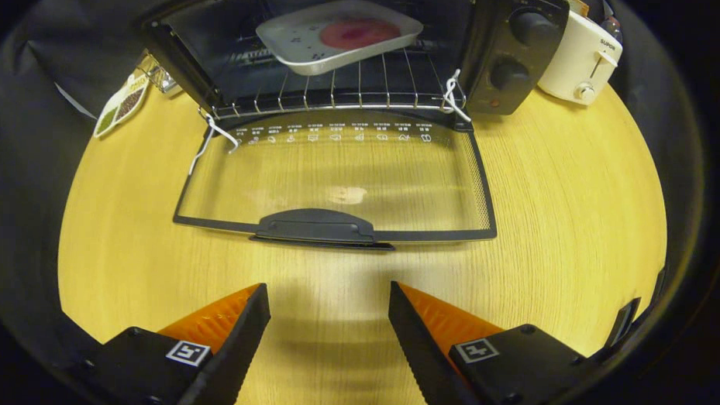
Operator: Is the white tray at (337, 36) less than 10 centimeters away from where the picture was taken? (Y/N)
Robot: N
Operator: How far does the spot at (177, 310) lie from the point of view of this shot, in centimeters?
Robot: Roughly 17.9 centimeters
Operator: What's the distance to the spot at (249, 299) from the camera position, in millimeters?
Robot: Roughly 119 millimeters
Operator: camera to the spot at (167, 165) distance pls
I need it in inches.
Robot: Roughly 9.3 inches
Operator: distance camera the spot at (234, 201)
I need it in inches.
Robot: Roughly 8.5 inches
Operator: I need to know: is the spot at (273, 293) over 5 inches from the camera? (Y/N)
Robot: Y
